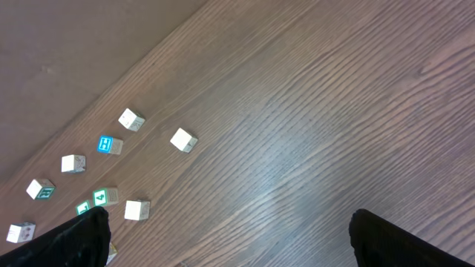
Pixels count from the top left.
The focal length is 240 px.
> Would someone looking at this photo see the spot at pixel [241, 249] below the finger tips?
Yes.
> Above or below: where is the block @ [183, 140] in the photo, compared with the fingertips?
Above.
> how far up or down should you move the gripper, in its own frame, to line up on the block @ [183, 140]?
11.6 centimeters down.
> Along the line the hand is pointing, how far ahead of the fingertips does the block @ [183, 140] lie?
About 30.4 centimeters.
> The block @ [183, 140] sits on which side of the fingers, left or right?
Left.
